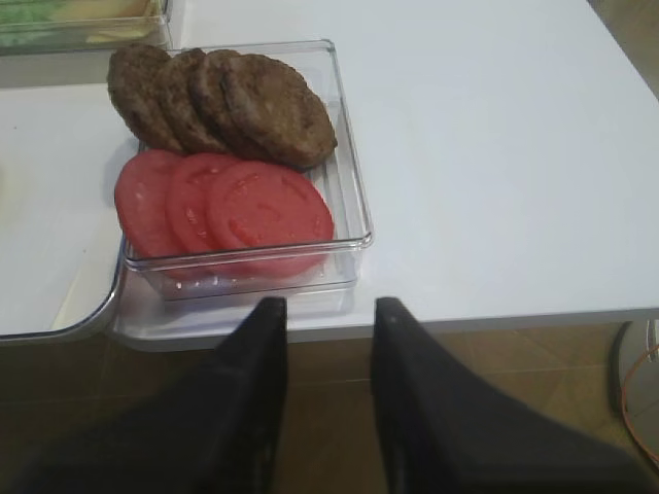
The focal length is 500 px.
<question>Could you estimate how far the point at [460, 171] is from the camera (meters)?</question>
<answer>It's roughly 0.368 m from the lens.</answer>
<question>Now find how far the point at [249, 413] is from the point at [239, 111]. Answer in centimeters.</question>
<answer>Around 26.8 cm, point to point.</answer>
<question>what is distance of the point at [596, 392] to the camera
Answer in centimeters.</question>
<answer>Maybe 110.2 cm.</answer>
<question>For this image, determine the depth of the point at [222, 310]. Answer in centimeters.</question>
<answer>It's 29.7 cm away.</answer>
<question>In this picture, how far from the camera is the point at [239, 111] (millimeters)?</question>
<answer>Its depth is about 317 mm.</answer>
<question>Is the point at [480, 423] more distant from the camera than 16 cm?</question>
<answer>no</answer>
